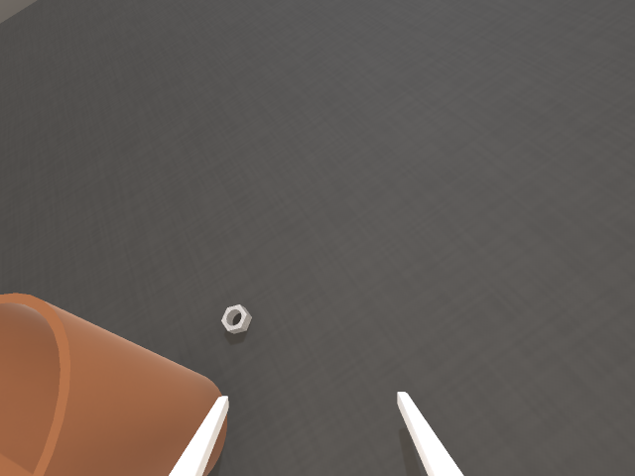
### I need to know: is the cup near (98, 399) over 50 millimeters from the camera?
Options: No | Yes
Yes

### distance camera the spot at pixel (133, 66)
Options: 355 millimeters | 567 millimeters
355 millimeters

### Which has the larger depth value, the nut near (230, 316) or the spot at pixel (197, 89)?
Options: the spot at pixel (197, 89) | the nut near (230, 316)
the spot at pixel (197, 89)

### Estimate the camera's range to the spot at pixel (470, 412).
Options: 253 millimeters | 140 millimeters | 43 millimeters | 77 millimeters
140 millimeters

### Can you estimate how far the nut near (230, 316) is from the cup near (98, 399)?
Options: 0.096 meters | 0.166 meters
0.096 meters

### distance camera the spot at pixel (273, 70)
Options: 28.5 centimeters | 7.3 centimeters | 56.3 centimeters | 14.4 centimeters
28.5 centimeters

